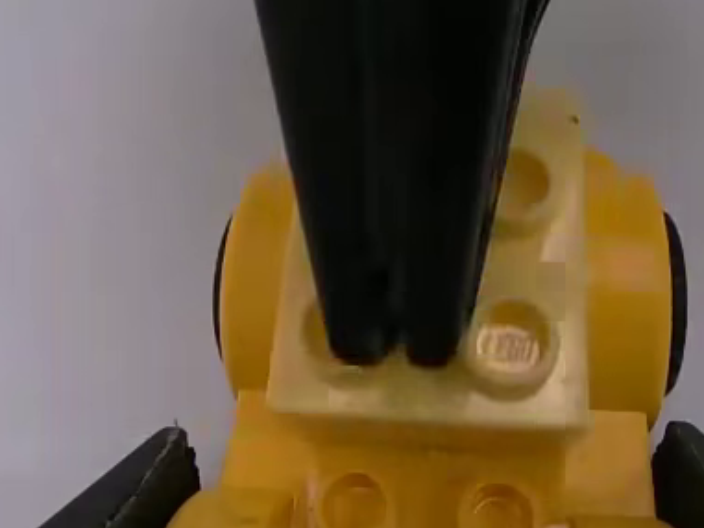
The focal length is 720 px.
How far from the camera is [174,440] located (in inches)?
3.46

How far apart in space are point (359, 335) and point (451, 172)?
0.067ft

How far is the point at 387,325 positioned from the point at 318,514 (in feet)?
0.076

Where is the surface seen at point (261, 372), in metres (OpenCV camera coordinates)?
(-0.010, 0.012, 0.086)

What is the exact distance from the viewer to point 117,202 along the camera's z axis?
143 millimetres

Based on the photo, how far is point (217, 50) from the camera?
161mm

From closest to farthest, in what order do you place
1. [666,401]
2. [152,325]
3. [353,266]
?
1. [353,266]
2. [666,401]
3. [152,325]

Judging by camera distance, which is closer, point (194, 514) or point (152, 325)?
point (194, 514)

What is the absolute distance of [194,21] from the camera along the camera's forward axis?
0.167m

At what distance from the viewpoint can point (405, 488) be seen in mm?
78

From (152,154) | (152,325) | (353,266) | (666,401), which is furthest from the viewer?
(152,154)

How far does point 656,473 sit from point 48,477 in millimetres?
89

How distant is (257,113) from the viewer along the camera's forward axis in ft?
0.489

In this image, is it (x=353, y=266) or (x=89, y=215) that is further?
(x=89, y=215)

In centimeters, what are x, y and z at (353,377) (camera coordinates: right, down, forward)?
(0.0, 1.1, 7.4)

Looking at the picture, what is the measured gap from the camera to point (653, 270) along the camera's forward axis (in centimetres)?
8.0

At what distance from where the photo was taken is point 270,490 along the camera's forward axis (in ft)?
0.270

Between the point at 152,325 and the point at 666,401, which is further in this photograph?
the point at 152,325

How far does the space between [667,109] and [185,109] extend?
0.320ft

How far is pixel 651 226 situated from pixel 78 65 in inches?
5.30

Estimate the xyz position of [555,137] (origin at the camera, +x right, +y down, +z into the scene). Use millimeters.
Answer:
(22, -14, 77)

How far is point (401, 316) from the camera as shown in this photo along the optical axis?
2.60 inches
